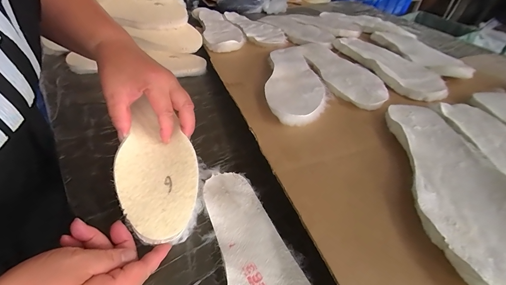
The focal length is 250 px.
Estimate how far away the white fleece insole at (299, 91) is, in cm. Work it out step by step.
Edge pixels: (295, 46), (295, 125)
Actual span ≈ 14.2 cm
Span in pixels = 125 - 46 = 79 px
Depth = focal length * actual span / span in pixels = 250 * 14.2 / 79 = 44.9 cm
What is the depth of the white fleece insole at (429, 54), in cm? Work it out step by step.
Edge pixels: (374, 31), (471, 77)
Actual span ≈ 24.3 cm
Span in pixels = sqrt((471 - 374)^2 + (77 - 31)^2) = 107 px
Depth = focal length * actual span / span in pixels = 250 * 24.3 / 107 = 56.8 cm
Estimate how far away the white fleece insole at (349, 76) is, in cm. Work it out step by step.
Edge pixels: (299, 47), (389, 96)
Actual span ≈ 19.8 cm
Span in pixels = sqrt((389 - 299)^2 + (96 - 47)^2) = 102 px
Depth = focal length * actual span / span in pixels = 250 * 19.8 / 102 = 48.5 cm
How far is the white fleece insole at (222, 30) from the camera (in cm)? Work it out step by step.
Edge pixels: (192, 10), (238, 49)
Actual span ≈ 16.0 cm
Span in pixels = sqrt((238 - 192)^2 + (49 - 10)^2) = 60 px
Depth = focal length * actual span / span in pixels = 250 * 16.0 / 60 = 66.7 cm
